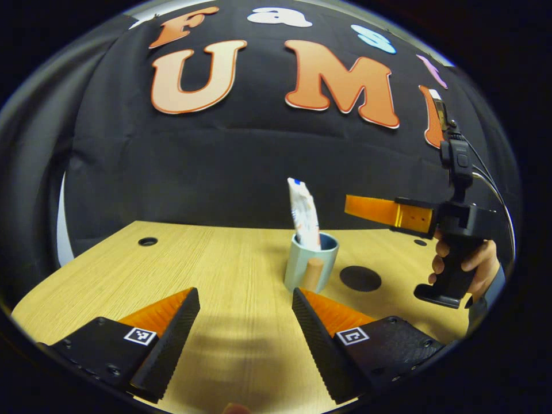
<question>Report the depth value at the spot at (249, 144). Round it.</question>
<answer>18 inches</answer>
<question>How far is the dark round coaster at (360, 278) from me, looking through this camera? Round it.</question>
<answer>13 inches</answer>
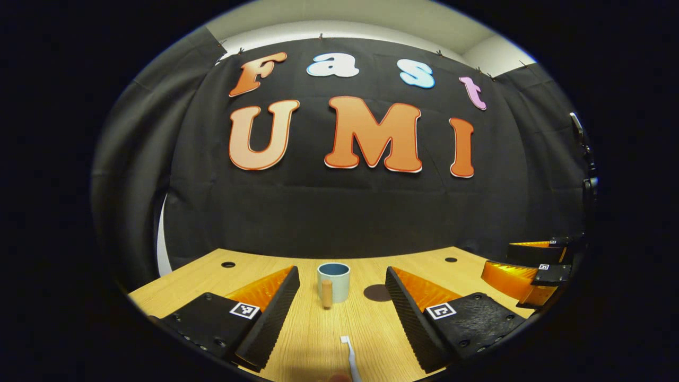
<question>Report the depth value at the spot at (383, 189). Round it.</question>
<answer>24 inches</answer>
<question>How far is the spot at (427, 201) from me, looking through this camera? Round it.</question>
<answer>25 inches</answer>
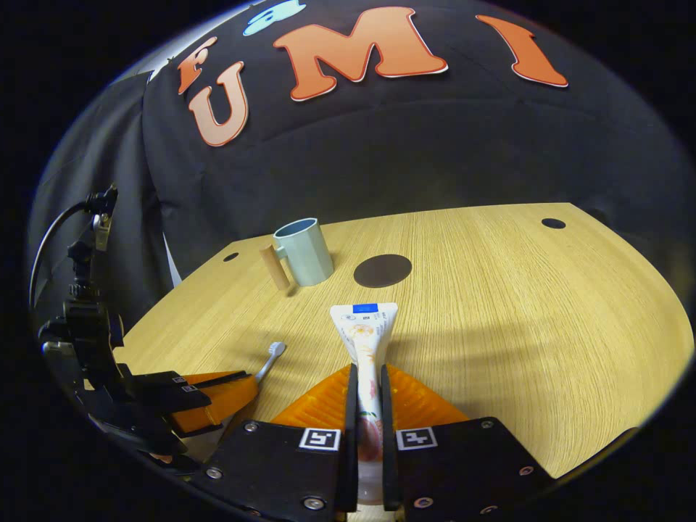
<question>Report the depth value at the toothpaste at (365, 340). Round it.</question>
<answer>6 inches</answer>
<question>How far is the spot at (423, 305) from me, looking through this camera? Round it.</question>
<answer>10 inches</answer>
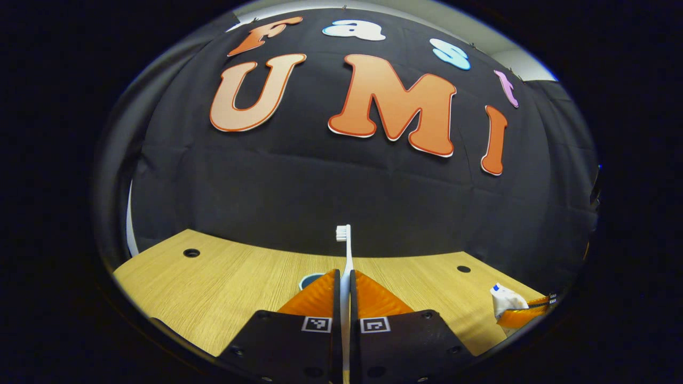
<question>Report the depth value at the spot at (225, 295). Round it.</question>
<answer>9 inches</answer>
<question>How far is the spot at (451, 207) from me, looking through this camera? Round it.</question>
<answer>19 inches</answer>
